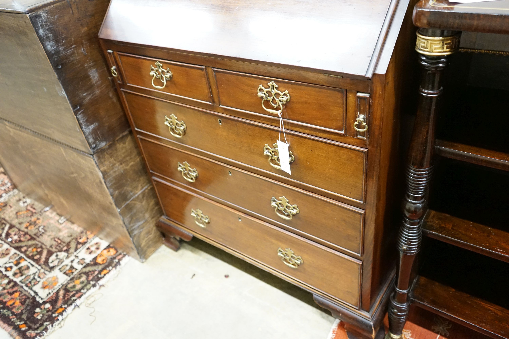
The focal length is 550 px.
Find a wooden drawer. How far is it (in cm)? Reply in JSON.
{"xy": [252, 144], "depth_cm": 157.2}
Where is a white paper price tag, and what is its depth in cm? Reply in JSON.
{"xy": [283, 156], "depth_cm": 149.6}
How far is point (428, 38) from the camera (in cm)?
120.0
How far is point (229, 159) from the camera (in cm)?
167.7
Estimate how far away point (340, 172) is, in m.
1.431
